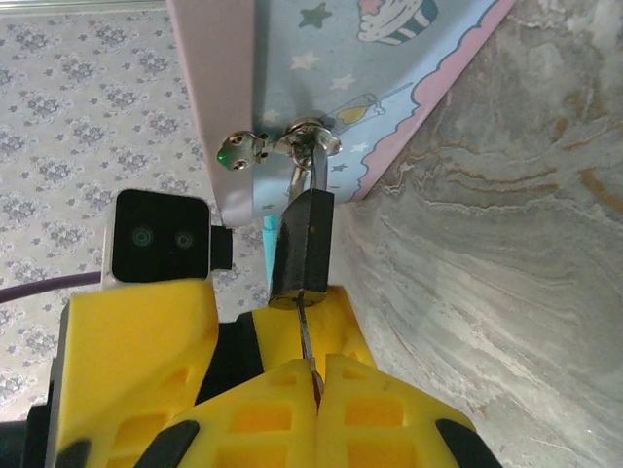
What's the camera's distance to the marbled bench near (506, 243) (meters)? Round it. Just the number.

0.10

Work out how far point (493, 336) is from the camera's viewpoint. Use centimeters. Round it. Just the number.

12

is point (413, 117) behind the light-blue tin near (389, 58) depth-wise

Yes.

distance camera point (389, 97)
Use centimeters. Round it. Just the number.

11

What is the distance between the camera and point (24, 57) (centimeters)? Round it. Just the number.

62

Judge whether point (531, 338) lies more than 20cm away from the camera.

No.

